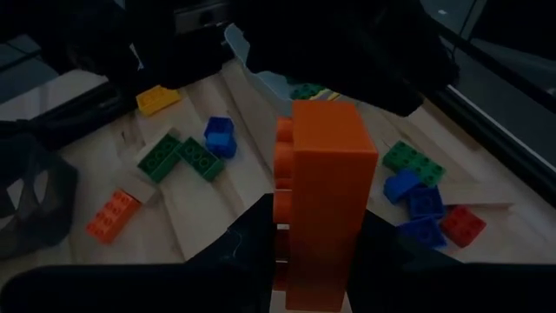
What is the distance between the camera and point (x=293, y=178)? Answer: Estimated at 68 millimetres.
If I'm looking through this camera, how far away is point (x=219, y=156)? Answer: 399 millimetres.
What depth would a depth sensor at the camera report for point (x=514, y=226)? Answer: Its depth is about 302 millimetres.
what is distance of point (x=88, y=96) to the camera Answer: Maybe 483 millimetres.
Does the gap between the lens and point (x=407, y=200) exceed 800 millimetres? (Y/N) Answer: N.
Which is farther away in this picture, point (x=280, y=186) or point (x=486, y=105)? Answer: Point (x=486, y=105) lies farther out.
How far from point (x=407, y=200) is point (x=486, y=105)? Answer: Roughly 1334 millimetres.
